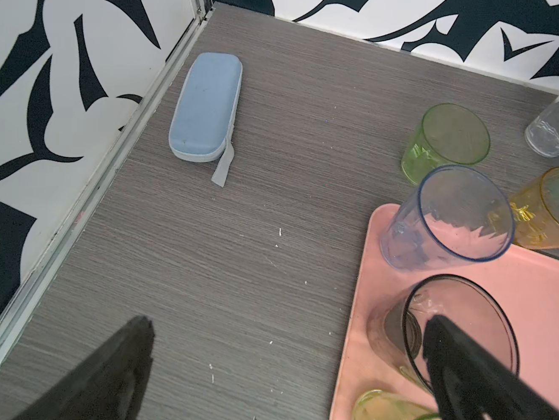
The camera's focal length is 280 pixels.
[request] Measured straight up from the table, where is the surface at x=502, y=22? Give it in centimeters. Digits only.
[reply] 6.6
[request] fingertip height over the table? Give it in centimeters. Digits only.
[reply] 26.5
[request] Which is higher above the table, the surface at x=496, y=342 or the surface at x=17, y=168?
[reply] surface at x=496, y=342
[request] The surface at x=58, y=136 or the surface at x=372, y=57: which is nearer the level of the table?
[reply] surface at x=372, y=57
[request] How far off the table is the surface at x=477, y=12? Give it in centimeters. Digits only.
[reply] 7.1
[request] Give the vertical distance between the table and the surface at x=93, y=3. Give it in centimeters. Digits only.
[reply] 11.7
